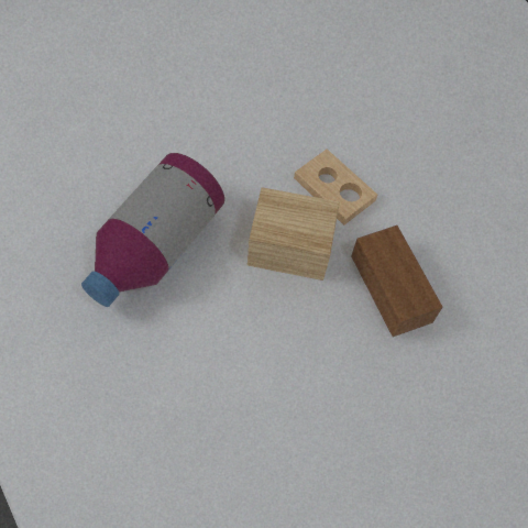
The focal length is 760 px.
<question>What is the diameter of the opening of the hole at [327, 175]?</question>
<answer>1.8 cm</answer>
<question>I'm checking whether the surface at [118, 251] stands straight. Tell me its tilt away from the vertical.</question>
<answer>53°</answer>
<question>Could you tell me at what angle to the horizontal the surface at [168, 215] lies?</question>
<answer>27°</answer>
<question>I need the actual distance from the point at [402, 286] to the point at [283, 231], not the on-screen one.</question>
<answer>10.9 cm</answer>
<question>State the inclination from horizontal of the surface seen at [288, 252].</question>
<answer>89°</answer>
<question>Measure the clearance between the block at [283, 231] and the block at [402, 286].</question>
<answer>2.1 cm</answer>
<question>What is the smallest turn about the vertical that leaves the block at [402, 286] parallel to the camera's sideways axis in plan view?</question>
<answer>68°</answer>
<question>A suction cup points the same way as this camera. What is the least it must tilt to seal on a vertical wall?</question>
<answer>62°</answer>
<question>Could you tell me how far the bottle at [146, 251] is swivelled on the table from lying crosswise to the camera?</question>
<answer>56°</answer>
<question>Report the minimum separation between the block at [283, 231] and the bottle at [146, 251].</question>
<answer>3.0 cm</answer>
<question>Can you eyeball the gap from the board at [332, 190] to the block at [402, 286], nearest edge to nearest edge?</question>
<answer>3.2 cm</answer>
